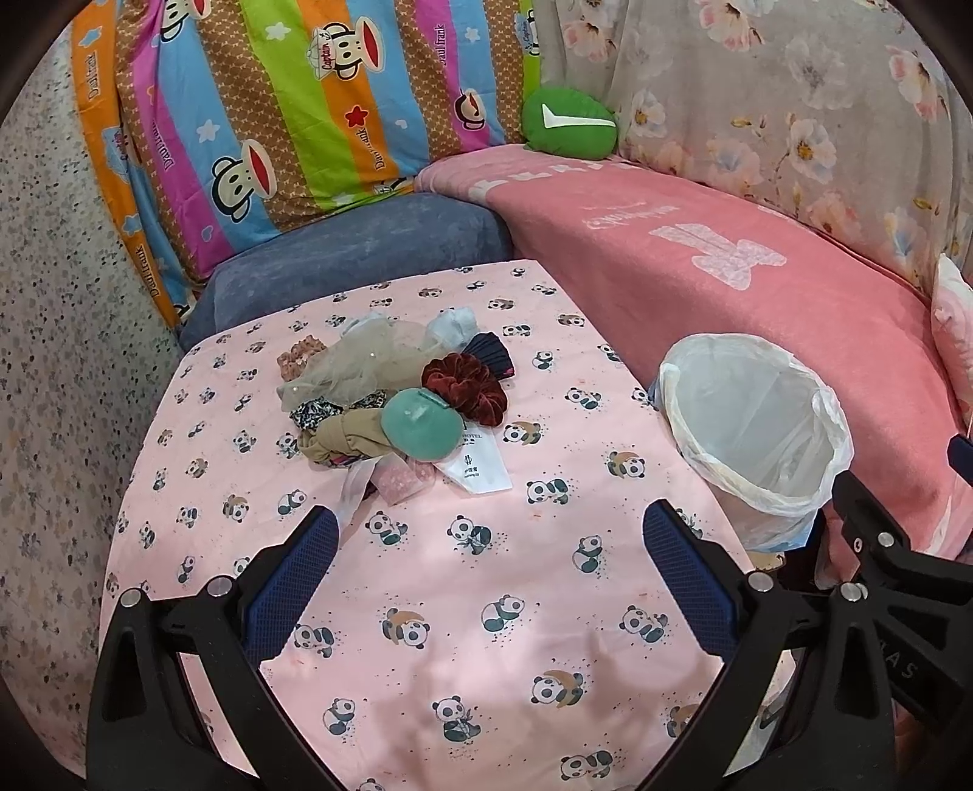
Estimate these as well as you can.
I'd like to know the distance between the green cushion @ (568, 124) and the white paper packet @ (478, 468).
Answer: 129.4 cm
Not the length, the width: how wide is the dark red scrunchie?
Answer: 8.2 cm
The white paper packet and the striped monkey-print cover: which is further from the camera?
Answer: the striped monkey-print cover
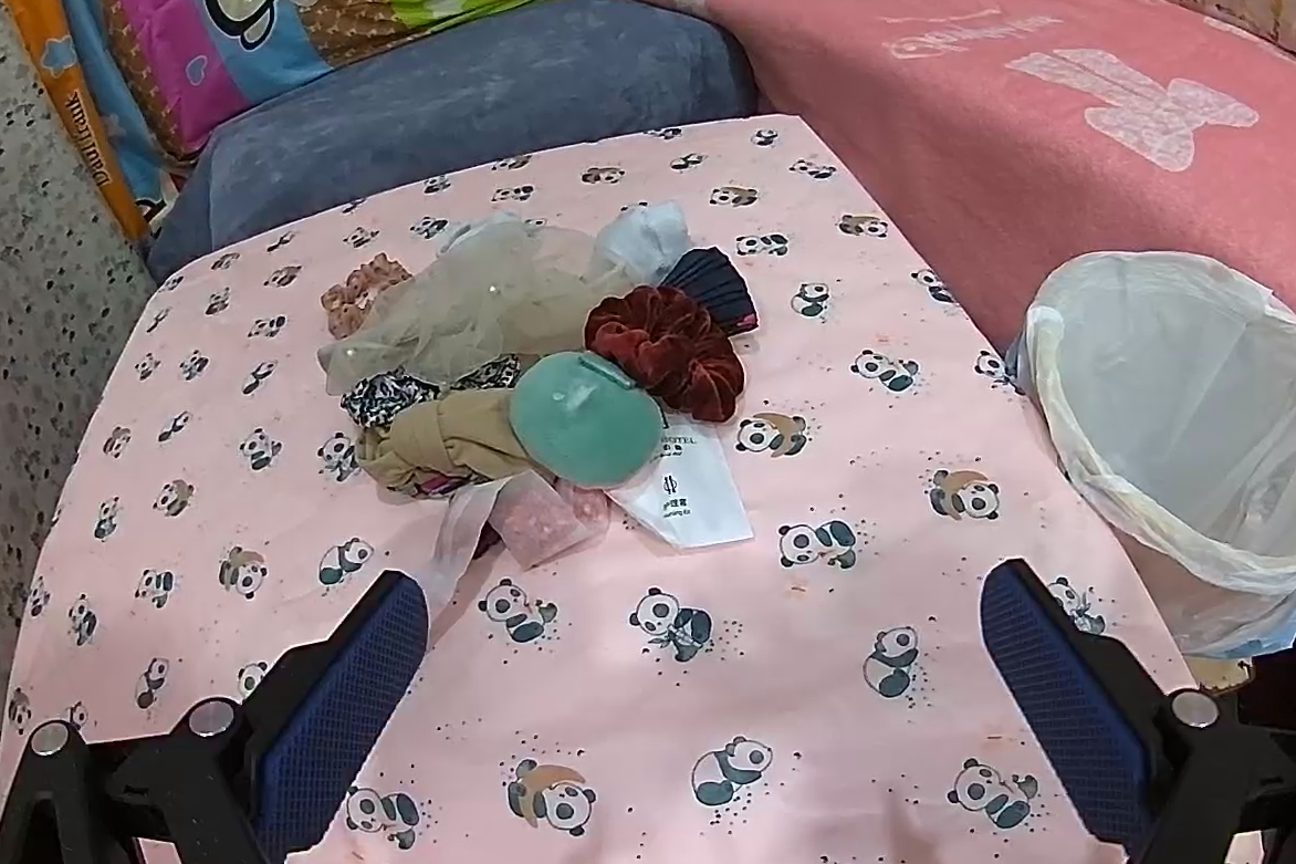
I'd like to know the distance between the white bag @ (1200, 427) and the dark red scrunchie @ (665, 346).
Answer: 43.3 cm
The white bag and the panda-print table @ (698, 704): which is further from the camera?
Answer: the white bag
